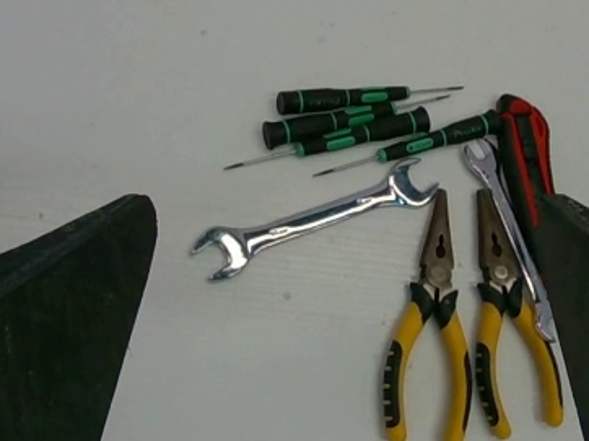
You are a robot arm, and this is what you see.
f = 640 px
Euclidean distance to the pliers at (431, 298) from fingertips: 28.1 cm.
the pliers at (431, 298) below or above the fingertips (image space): Below.
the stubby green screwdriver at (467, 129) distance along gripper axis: 21.5 cm.
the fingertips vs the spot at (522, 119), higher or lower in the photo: Lower.
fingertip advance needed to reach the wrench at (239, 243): 11.7 cm.
